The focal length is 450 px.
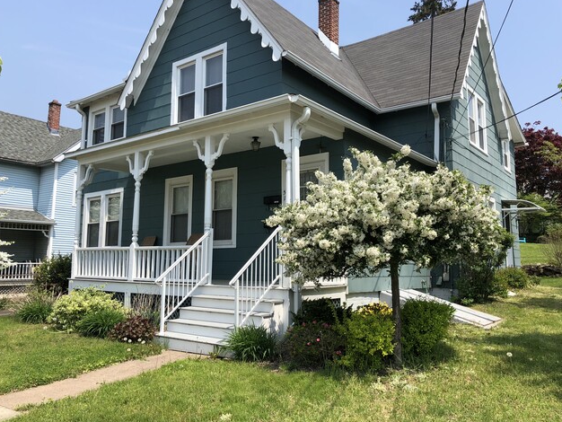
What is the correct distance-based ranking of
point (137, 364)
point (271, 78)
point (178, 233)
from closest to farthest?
point (137, 364), point (271, 78), point (178, 233)

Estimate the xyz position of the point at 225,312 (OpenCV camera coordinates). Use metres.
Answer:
(-0.91, 1.68, 7.44)

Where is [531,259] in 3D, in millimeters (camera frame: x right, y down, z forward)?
(13091, 2507, 23495)

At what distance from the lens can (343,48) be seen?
16090 mm

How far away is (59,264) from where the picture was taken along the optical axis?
12794 mm

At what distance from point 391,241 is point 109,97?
11680 millimetres

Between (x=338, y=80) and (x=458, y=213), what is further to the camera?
(x=338, y=80)

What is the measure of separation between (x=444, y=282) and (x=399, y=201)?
6999 mm

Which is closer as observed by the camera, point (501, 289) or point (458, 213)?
point (458, 213)

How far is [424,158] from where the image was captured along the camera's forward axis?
1047 centimetres

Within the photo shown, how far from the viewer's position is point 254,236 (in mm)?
10272

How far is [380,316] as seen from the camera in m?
5.77

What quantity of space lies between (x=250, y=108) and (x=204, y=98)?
361 centimetres

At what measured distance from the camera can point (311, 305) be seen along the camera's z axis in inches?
275

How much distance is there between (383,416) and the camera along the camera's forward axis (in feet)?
13.9

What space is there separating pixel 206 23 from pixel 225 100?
2304 millimetres

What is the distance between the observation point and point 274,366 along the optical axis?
5.96 metres

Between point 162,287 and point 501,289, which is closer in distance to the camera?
point 162,287

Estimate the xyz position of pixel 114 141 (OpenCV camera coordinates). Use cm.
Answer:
(-396, -165, 1071)

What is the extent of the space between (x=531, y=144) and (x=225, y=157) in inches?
1011

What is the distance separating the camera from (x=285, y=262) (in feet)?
18.8

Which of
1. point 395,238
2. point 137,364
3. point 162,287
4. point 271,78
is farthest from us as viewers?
point 271,78

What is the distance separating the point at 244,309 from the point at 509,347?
399 centimetres
